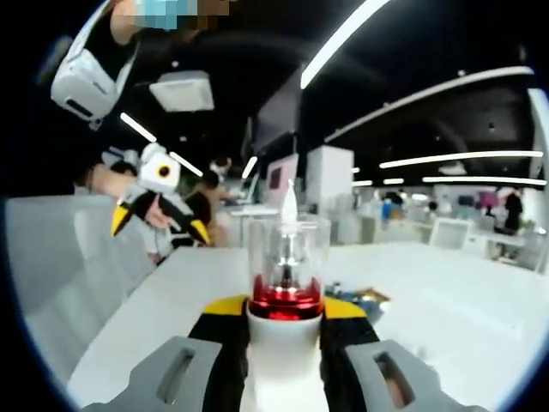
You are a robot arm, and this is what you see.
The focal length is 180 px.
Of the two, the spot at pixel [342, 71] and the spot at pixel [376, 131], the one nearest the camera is the spot at pixel [342, 71].
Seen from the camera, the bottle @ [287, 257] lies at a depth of 3.2in.
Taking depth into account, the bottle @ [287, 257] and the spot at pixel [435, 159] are 218.4in apart.
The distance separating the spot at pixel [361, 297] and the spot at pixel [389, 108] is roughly 130.0in.
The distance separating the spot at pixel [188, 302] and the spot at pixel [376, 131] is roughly 180.5in.
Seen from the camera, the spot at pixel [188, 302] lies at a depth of 9.7in.
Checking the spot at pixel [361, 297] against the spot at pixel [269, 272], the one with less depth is the spot at pixel [269, 272].
